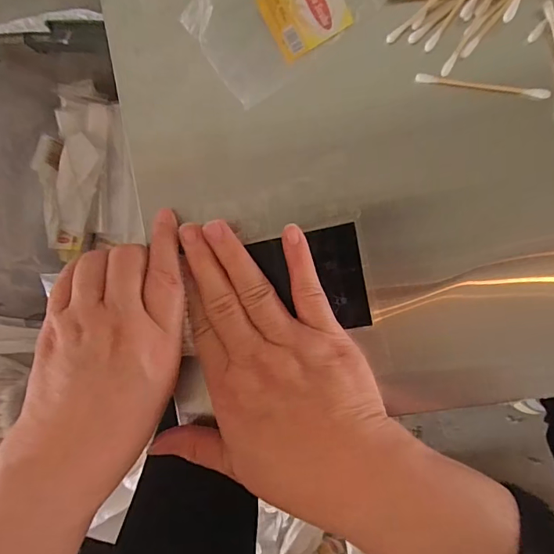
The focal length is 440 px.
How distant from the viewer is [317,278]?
0.836 feet

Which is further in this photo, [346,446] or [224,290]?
[224,290]

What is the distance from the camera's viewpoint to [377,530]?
0.696 ft

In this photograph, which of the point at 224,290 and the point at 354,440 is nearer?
the point at 354,440

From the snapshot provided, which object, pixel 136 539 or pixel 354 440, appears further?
pixel 136 539

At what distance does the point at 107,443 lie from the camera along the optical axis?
0.753 feet

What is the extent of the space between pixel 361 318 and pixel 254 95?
14.5 centimetres

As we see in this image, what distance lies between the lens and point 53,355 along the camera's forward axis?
0.774 feet

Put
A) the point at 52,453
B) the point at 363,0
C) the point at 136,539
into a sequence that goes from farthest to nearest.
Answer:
the point at 136,539
the point at 363,0
the point at 52,453

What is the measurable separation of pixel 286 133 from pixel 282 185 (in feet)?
0.099

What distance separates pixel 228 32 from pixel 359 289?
16.5cm

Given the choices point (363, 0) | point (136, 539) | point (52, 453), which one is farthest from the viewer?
point (136, 539)

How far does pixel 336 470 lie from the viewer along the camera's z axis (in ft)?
0.727

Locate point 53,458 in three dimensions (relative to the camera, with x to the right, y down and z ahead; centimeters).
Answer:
(-10.8, 8.8, 22.1)

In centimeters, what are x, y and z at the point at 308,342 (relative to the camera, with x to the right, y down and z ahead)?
(1.7, 3.6, 24.3)

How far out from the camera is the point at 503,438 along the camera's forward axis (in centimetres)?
72.2

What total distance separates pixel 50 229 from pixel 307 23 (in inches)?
22.90

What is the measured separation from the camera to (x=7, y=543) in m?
0.209

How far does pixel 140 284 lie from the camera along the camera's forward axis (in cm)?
24.4

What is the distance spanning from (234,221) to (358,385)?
4.68 inches

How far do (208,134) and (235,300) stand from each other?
102mm

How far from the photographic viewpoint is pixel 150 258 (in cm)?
25.0

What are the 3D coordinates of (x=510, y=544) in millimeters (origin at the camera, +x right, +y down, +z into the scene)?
(105, 120, 198)
